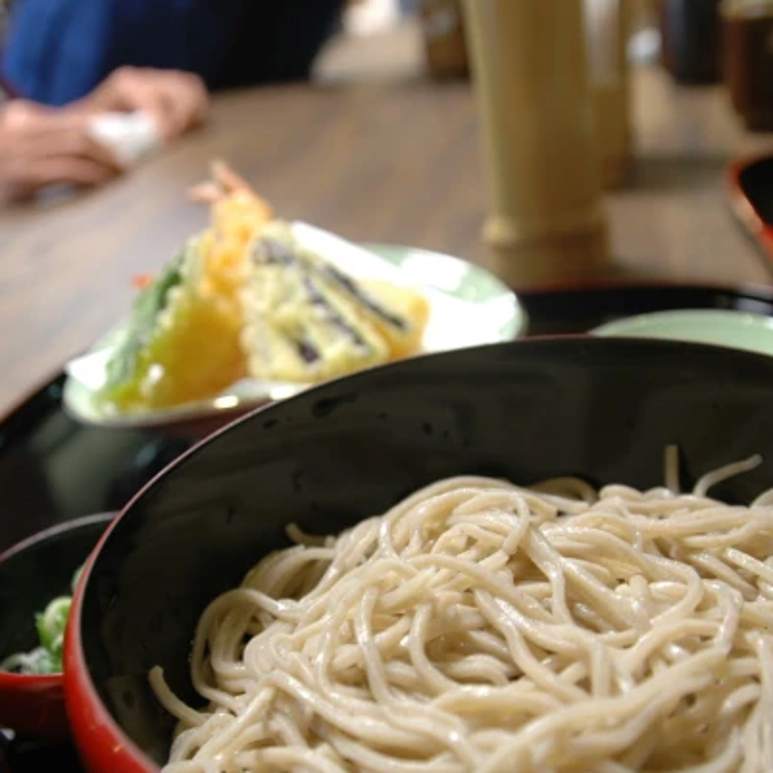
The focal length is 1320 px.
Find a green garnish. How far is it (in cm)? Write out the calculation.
Pixel: (47, 637)
Edges: (25, 673), (81, 568)
Size in pixels = √((81 − 25)² + (673 − 568)²) = 119 px
Real size ≈ 3.1 cm
Depth = focal length × real size ÷ size in pixels = 1320 × 3.1 ÷ 119 = 34.4 cm
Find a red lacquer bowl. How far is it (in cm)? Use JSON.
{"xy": [14, 625], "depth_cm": 36.3}
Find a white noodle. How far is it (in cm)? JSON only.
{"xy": [566, 677], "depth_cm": 27.6}
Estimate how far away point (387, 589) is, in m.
0.305
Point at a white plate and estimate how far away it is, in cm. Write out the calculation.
Pixel: (420, 270)
Edges: (70, 408), (500, 281)
Size in pixels = √((500 − 70)² + (408 − 281)²) = 448 px
Real size ≈ 16.1 cm
Depth = focal length × real size ÷ size in pixels = 1320 × 16.1 ÷ 448 = 47.4 cm
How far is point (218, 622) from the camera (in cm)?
32.4
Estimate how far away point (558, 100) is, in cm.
48.7
